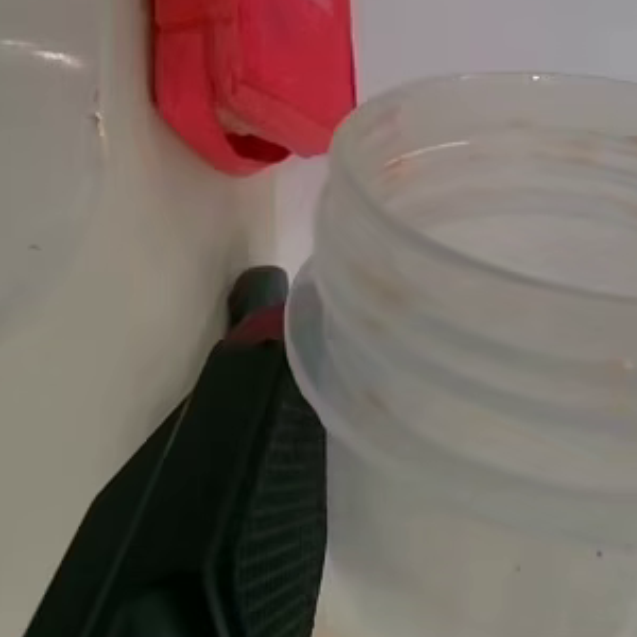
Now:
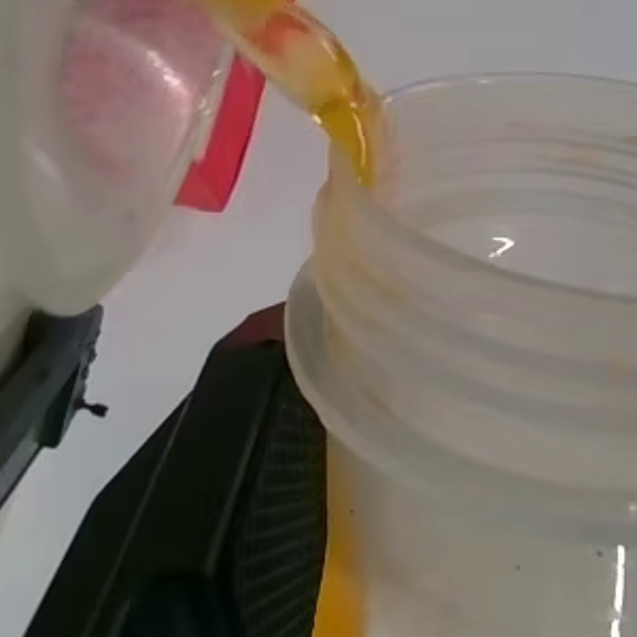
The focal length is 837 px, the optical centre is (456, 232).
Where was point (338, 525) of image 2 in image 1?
moved
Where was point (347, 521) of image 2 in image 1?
moved
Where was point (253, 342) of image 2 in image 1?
on the gripper
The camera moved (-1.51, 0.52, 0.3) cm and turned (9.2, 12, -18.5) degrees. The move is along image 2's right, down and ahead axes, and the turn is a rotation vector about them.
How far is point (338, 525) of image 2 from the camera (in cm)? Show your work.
In image 1: it moved, so can't triangulate
Estimated depth ≈ 7.7 cm
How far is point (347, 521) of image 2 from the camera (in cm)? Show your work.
In image 1: it moved, so can't triangulate
Estimated depth ≈ 7.6 cm
